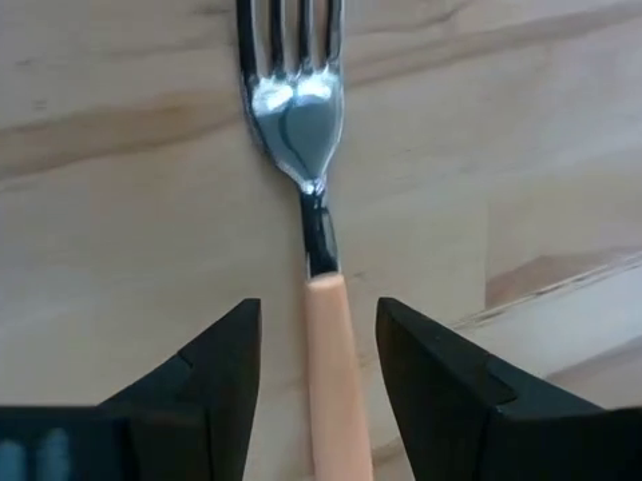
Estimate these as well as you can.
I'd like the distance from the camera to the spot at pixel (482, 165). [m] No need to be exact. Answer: 0.13 m
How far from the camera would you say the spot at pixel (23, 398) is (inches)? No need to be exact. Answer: 4 in
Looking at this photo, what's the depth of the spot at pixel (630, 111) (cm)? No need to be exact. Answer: 15 cm
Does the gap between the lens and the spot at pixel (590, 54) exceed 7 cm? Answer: yep
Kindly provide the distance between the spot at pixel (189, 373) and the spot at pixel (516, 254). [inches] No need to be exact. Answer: 5 in
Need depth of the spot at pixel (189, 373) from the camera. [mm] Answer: 65 mm
